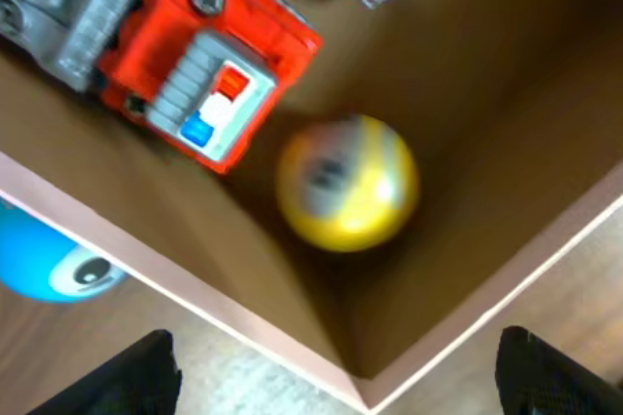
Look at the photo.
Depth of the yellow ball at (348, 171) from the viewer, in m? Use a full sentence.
The camera is separated from the yellow ball at (348, 171) by 0.176 m.
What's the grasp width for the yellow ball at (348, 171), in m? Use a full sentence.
The real-world width of the yellow ball at (348, 171) is close to 0.059 m.
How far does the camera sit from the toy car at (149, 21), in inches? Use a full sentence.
Seen from the camera, the toy car at (149, 21) lies at a depth of 5.1 in.
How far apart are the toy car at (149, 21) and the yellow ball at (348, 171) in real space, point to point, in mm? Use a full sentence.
Measured point to point, the toy car at (149, 21) and the yellow ball at (348, 171) are 85 mm apart.
